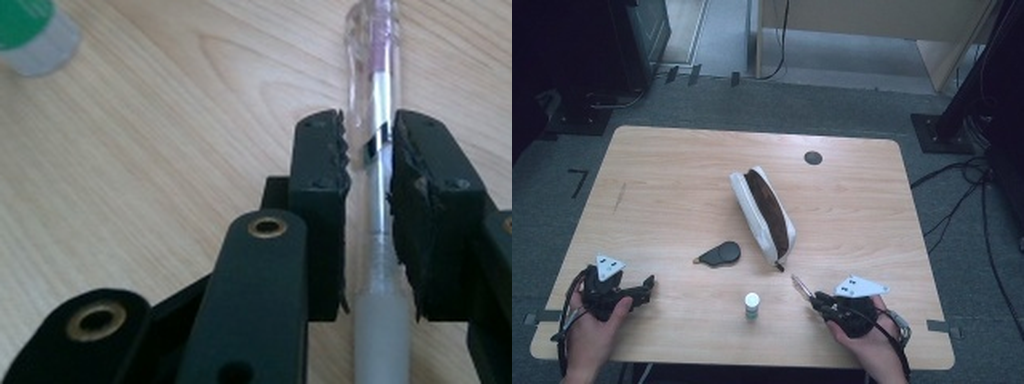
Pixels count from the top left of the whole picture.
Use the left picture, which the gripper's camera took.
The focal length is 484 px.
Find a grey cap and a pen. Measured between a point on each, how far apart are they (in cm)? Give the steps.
Grey cap: at (43, 49), depth ≈ 15.5 cm
Pen: at (373, 49), depth ≈ 12.9 cm
Difference in the image plane ≈ 10.4 cm
Depth difference = 15.5 - 12.9 = 2.6 cm
Distance = √(difference in the image plane² + depth difference²) = √(10.4² + 2.6²) = 10.7 cm
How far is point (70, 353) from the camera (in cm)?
5.0
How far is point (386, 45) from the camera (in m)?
0.13
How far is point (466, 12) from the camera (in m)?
0.15
